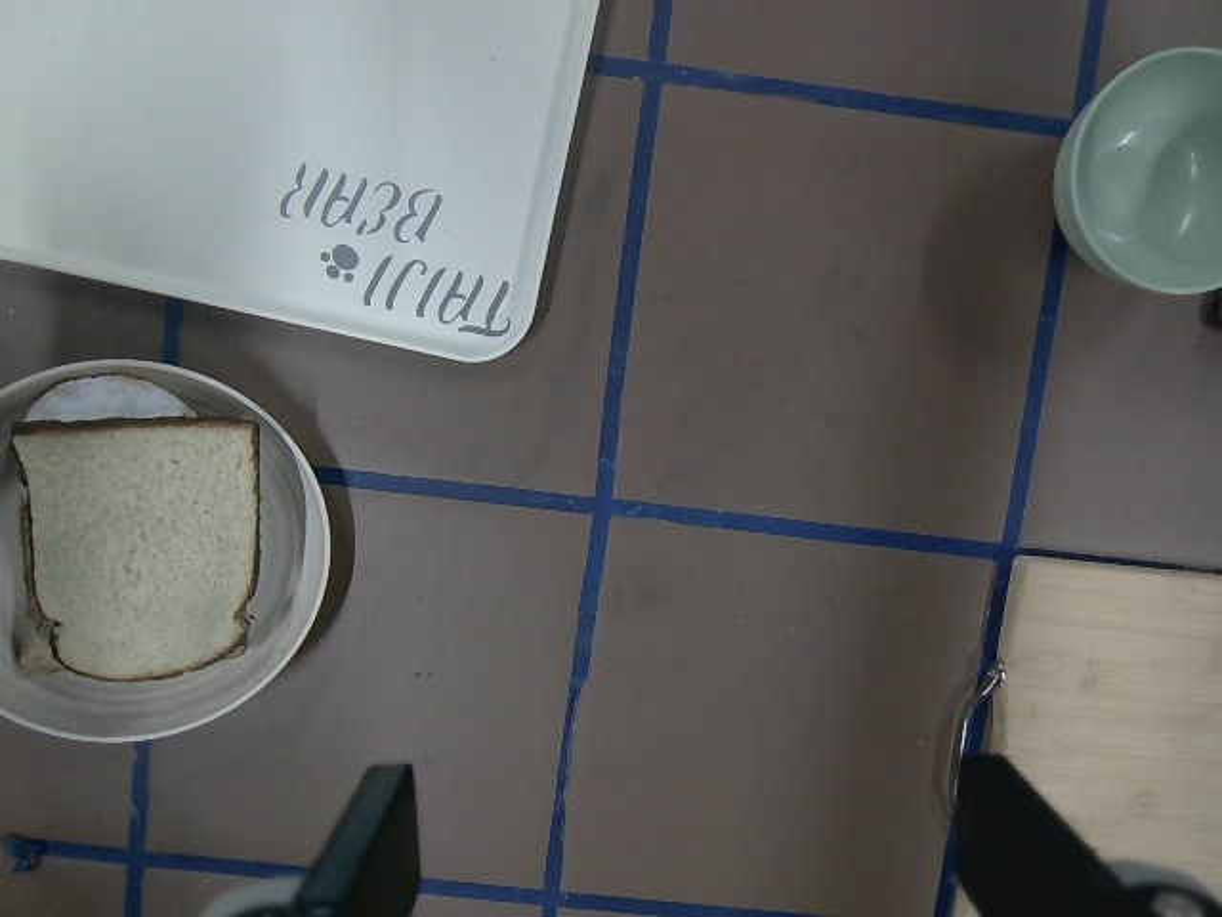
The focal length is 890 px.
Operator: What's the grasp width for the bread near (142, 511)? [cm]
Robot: I'd put it at 11.5 cm.
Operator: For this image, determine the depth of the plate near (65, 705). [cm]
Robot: Close to 49.3 cm.
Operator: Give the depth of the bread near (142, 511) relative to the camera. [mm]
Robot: Close to 469 mm.
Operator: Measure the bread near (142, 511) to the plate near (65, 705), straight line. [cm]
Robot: It comes to 12.6 cm.
